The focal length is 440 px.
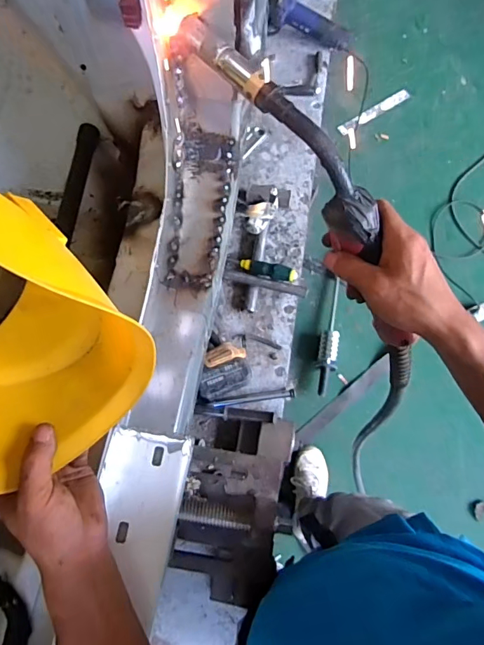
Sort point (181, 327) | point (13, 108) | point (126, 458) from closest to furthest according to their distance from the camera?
point (126, 458), point (181, 327), point (13, 108)

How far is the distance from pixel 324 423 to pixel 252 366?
590 mm

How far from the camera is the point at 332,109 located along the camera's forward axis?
1822 mm

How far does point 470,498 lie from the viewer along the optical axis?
1.383m

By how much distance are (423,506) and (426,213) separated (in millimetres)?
1059

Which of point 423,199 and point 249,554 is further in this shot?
point 423,199

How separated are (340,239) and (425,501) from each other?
1306 millimetres

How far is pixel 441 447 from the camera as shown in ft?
4.659

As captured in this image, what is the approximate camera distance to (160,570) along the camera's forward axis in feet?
1.455

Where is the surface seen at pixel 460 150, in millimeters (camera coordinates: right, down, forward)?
(910, -717, 1827)

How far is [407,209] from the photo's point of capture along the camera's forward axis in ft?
5.545

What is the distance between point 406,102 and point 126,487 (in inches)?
78.18

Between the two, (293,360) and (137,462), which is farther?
(293,360)

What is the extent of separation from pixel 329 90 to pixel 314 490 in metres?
1.567

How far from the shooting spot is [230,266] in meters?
1.024

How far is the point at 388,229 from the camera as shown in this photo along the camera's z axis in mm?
384

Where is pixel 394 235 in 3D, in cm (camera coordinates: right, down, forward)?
(13.2, -7.5, 38.0)

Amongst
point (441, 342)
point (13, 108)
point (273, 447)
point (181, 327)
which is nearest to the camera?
point (441, 342)

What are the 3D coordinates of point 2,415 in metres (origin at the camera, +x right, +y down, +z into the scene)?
(-0.216, 0.084, 0.395)

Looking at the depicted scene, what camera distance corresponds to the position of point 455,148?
183.3 centimetres

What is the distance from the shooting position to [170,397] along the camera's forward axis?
49.1 centimetres

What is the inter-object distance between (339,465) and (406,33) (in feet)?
6.329

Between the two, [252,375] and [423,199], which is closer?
[252,375]
